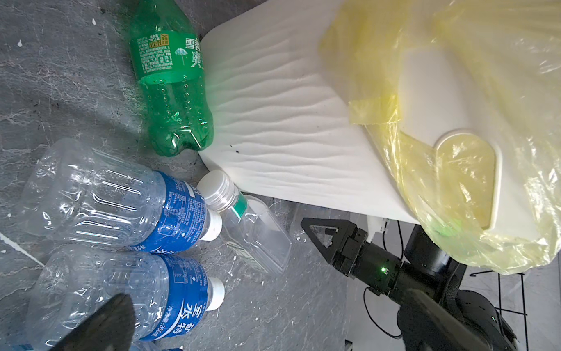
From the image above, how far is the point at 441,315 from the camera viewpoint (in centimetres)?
8.3

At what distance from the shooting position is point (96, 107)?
22.6 cm

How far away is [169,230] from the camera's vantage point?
22.4cm

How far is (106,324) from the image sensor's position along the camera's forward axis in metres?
0.082

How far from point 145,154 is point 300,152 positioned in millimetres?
154

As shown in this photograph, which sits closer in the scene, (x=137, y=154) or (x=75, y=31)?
(x=75, y=31)

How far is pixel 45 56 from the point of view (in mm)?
194

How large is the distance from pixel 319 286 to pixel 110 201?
53.4cm

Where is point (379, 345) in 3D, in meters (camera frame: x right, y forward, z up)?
(0.266, 0.795, -0.425)

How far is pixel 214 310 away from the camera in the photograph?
359 millimetres

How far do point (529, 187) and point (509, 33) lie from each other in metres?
0.075

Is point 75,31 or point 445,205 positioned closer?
point 445,205

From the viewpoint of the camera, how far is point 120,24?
0.237m

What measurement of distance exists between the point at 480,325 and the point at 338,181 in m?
0.268

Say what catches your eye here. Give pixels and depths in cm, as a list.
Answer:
- green bottle (169, 60): 22.1 cm
- cream ribbed bin (280, 102): 22.6 cm

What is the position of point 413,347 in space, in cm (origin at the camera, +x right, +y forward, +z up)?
(4.2, 9.4, -5.1)

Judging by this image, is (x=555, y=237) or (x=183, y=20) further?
(x=183, y=20)

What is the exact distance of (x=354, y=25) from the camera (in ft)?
0.597
